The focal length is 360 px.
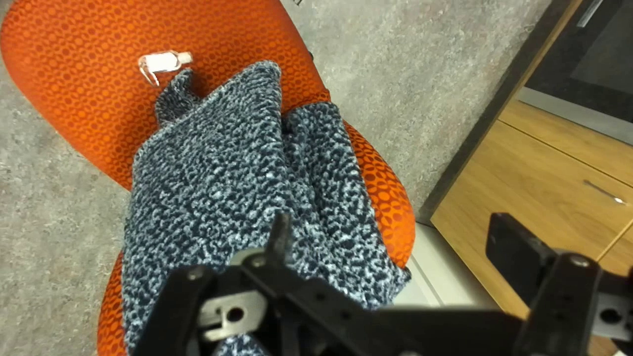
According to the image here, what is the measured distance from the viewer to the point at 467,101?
1343 mm

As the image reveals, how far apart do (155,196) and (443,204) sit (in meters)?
1.140

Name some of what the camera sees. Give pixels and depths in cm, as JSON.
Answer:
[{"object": "chair", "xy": [94, 74], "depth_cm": 67.6}]

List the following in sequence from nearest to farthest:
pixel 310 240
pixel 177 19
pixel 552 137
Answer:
pixel 310 240, pixel 177 19, pixel 552 137

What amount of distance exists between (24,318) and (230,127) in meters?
1.588

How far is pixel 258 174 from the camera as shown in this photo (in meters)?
0.398

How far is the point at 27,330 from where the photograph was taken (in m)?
1.494

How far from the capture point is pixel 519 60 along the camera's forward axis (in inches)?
50.44

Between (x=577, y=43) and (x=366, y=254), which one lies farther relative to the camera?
(x=577, y=43)

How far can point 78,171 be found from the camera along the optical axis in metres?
1.238

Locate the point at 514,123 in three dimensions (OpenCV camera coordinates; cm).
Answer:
(64.4, -18.0, 118.9)

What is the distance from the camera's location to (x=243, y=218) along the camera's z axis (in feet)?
1.275

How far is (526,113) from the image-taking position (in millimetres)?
1157

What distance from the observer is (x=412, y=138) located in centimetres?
138.1

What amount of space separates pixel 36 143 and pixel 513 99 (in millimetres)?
1576

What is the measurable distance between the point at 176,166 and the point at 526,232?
426mm

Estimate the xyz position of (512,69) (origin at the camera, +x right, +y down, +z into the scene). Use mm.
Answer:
(697, -391, 1303)

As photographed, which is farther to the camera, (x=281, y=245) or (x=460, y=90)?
(x=460, y=90)
